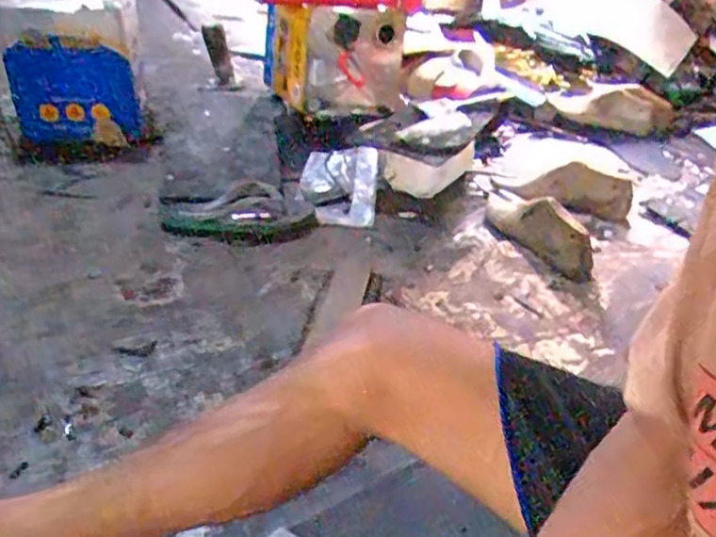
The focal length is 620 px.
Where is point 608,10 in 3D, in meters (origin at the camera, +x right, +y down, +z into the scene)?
(0.606, -0.625, 1.511)

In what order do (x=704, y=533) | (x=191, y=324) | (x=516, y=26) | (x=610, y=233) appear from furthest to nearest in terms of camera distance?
1. (x=516, y=26)
2. (x=610, y=233)
3. (x=191, y=324)
4. (x=704, y=533)

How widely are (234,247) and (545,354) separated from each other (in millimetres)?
483

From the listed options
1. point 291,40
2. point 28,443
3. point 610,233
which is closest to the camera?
point 28,443

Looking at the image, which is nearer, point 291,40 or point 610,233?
point 610,233

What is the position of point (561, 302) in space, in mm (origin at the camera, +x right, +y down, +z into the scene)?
(290, 49, 886)

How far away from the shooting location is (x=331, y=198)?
1127 mm

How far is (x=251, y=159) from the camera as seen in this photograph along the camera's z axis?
4.123ft

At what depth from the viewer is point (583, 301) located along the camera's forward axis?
891mm

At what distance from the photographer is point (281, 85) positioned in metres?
1.28

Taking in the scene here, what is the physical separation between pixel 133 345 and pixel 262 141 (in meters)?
0.62

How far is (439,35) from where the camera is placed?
5.378 ft

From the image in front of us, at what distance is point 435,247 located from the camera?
98.4cm

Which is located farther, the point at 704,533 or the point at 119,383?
the point at 119,383

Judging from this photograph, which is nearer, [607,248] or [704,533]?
[704,533]

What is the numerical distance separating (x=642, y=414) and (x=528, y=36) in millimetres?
1367

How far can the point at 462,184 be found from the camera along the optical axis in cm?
115.0

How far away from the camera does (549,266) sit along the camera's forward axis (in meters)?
0.93

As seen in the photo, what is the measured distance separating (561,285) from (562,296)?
0.062 ft

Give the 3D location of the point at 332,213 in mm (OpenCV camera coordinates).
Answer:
(-43, -92, 1042)

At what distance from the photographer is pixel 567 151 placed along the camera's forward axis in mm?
1308

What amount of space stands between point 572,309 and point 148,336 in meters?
0.58

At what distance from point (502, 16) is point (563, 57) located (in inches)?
9.63
